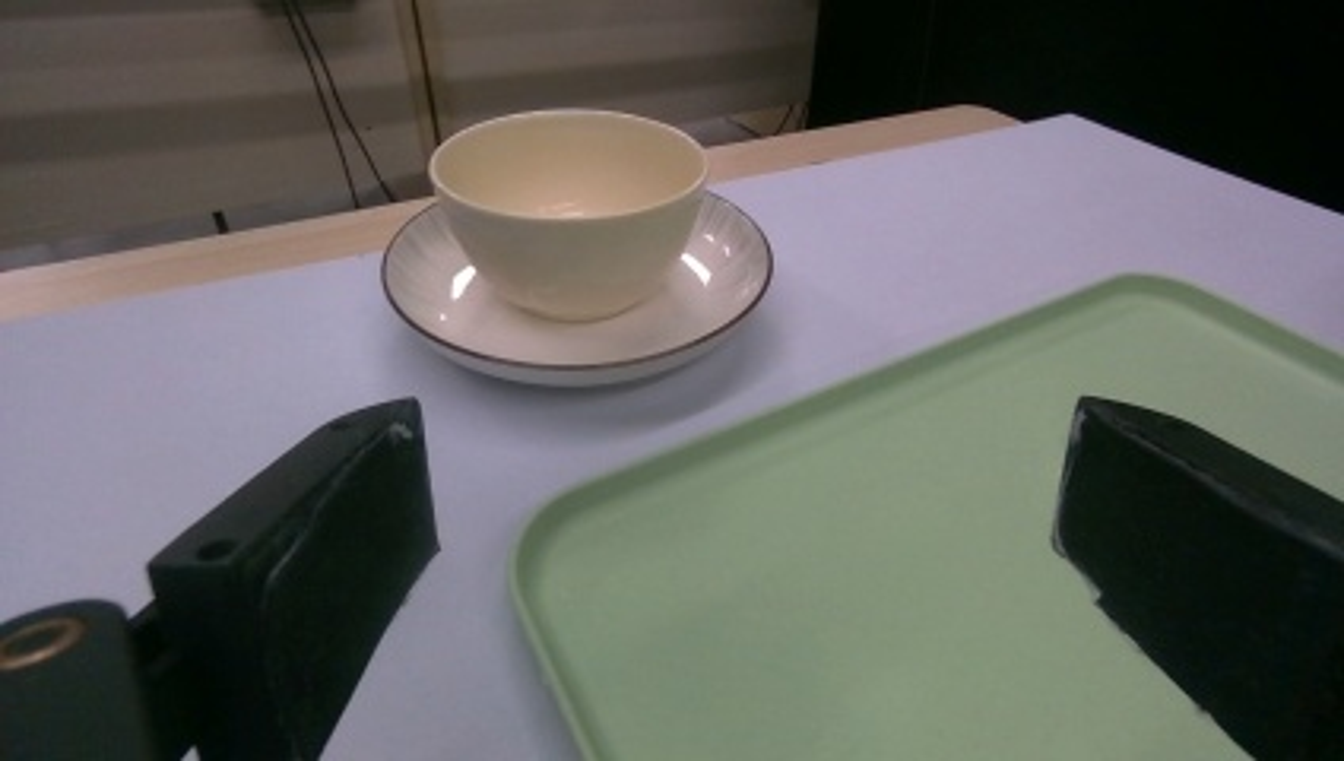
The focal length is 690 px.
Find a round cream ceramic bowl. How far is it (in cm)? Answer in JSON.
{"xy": [565, 185], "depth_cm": 35.7}
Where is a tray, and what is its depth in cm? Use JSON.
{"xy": [800, 594], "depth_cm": 22.2}
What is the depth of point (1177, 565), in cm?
7.4
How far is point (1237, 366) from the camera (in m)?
0.328
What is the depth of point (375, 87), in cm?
131.1
